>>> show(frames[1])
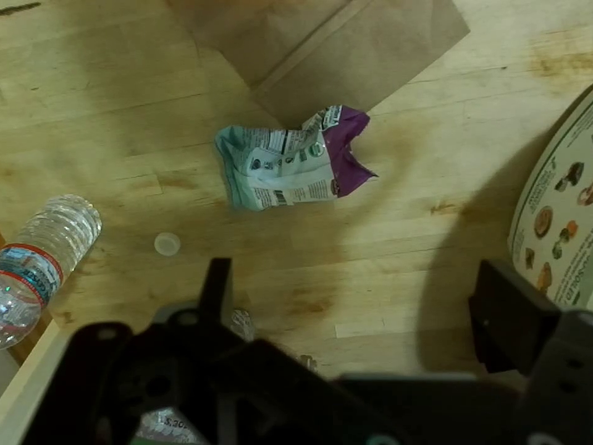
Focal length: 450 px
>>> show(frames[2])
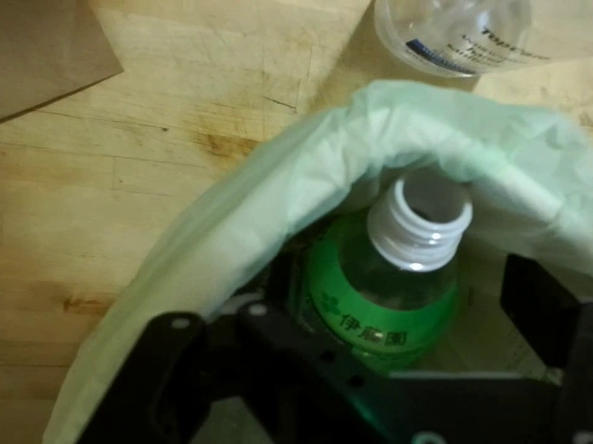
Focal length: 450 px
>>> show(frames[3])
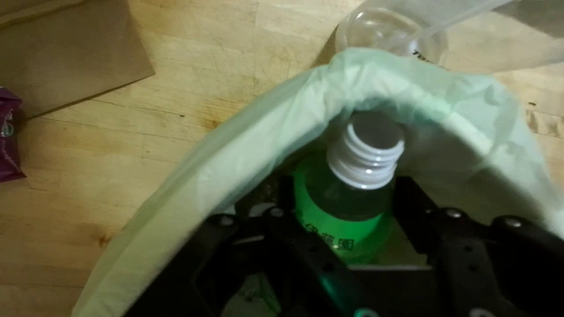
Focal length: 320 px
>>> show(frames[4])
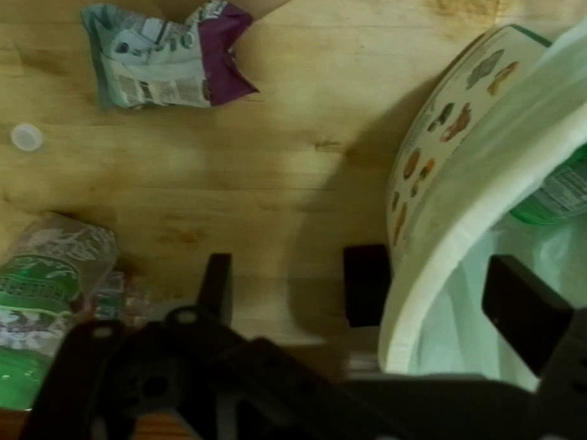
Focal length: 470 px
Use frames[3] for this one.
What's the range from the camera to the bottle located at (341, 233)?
5.5 inches
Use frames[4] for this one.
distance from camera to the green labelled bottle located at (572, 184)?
12.0 inches
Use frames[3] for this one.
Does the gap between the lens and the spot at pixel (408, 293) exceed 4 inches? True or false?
false
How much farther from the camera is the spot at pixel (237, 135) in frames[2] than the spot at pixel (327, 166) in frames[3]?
7.2 inches
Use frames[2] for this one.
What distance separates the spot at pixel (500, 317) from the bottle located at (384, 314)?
2.8 inches
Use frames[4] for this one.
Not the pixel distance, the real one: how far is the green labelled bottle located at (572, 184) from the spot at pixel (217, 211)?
12.6 inches
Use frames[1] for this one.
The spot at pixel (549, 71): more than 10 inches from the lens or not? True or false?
true
